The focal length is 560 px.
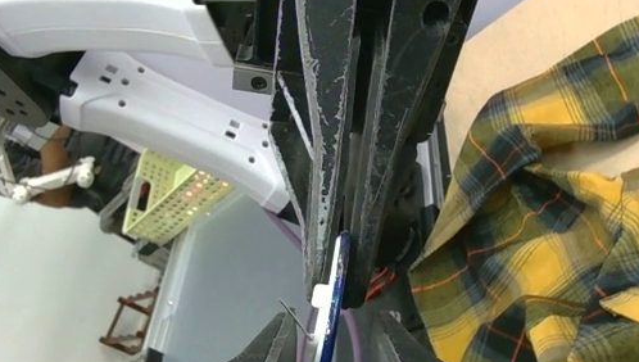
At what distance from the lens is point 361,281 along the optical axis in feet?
0.484

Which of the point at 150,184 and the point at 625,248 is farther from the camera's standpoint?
the point at 150,184

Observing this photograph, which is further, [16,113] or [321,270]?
[16,113]

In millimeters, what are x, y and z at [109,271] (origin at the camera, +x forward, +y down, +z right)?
(2852, 457, -1058)

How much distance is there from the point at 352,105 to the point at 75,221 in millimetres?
2944

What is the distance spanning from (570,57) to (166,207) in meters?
0.743

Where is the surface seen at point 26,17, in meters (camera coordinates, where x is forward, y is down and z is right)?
(0.361, -0.105, -0.187)

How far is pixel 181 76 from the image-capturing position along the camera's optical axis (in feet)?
2.600

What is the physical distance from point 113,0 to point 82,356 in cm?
269.4

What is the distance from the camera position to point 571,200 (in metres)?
0.423

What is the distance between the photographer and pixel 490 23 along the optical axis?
0.654 metres

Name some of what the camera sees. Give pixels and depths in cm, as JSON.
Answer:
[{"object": "brooch", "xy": [327, 313], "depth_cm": 14.1}]

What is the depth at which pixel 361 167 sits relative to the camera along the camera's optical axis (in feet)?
0.498

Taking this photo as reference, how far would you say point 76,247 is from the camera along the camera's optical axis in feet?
9.145

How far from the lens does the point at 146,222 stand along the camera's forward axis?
104.8 cm

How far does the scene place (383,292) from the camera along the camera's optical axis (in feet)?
1.781

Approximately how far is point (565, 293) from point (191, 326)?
23.38 inches

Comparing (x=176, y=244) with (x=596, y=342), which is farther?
(x=176, y=244)
